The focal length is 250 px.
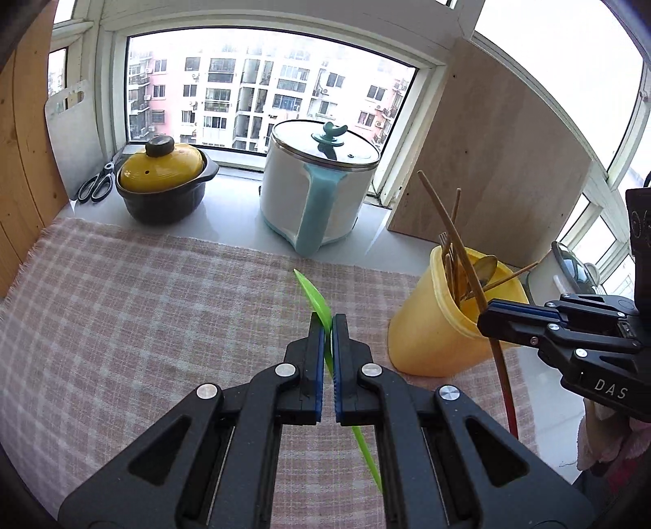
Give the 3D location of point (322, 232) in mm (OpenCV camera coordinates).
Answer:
(-6, -31, 312)

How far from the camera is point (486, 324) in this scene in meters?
0.124

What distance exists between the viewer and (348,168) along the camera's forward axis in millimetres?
301

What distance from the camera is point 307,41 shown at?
341 millimetres

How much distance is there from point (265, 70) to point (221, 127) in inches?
6.35

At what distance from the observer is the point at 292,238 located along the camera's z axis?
36.3 centimetres

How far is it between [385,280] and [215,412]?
35.7 centimetres

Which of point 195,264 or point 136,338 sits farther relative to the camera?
point 195,264

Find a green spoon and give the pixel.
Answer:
(315, 301)

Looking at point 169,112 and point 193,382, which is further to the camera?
point 169,112

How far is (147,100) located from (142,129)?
0.079 m

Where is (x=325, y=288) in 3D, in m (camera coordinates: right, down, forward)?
(-0.002, 0.044, 0.348)

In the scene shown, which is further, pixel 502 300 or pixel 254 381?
pixel 502 300

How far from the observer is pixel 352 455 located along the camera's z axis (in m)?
0.203

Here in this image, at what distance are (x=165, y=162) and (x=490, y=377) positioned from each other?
602 mm

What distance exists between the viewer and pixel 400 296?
0.375 metres

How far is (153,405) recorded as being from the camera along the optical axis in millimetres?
179

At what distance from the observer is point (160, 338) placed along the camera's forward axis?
23.1cm
